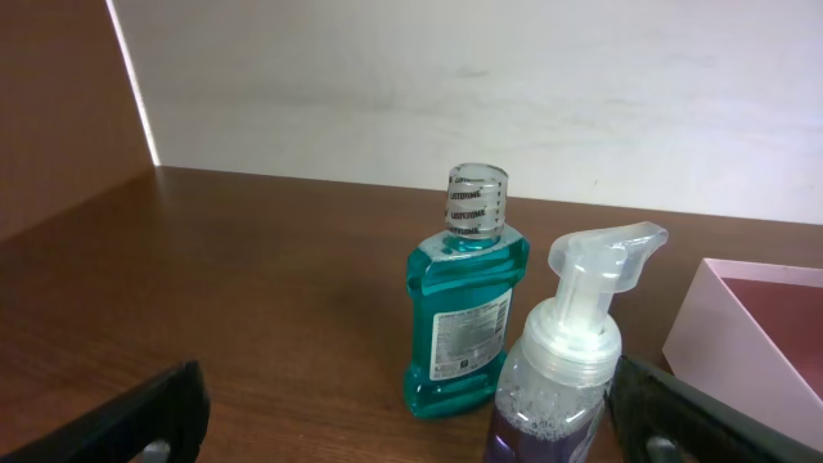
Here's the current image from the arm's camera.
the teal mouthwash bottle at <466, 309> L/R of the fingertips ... right
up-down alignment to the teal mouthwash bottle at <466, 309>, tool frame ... down by 7.4 centimeters
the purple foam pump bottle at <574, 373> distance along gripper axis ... 5.8 centimeters
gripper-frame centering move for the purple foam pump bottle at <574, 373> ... right by 6.7 centimeters / down by 5.6 centimeters
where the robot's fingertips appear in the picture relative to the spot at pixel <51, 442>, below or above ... above
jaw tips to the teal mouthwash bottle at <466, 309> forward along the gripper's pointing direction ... 12.7 centimeters
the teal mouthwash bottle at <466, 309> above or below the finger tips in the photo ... above
